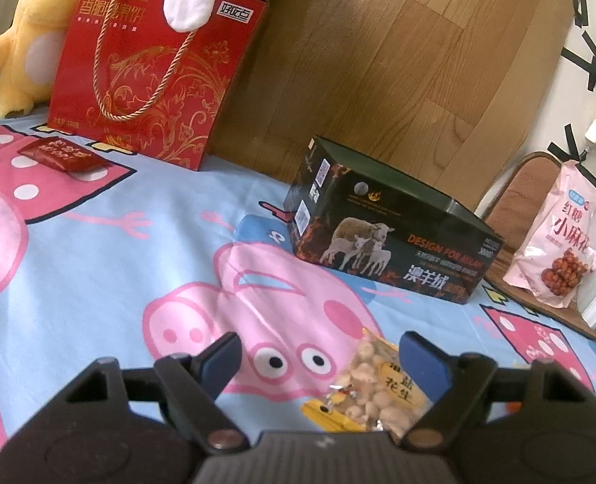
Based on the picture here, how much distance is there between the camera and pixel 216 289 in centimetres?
20.0

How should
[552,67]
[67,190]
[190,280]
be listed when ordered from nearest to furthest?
[190,280] → [67,190] → [552,67]

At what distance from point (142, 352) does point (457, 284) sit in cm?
29.1

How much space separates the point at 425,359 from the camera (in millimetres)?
107

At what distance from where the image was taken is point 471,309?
32.8 centimetres

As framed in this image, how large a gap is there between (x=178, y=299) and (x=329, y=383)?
0.314 feet

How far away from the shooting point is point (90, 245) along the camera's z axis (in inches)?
7.25

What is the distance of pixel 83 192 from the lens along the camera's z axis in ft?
0.73

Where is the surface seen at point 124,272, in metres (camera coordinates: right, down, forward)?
(-0.102, 0.017, 0.179)

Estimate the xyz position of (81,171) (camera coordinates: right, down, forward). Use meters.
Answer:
(-0.190, -0.063, 0.246)

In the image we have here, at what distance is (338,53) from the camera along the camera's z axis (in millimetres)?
387

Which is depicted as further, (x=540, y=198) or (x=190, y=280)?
(x=540, y=198)

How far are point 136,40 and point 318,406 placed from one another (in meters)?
0.35

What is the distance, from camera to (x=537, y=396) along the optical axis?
59mm

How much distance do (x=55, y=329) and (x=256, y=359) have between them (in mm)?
105

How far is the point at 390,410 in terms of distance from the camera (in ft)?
0.49

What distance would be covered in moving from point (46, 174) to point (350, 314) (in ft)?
0.89

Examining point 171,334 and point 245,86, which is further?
point 245,86

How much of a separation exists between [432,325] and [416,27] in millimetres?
372

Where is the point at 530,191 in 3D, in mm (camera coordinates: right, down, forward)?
(390, -92, 469)

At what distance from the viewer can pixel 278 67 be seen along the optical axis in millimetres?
399

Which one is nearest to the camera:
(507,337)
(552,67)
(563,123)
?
(507,337)

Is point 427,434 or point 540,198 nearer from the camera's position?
point 427,434
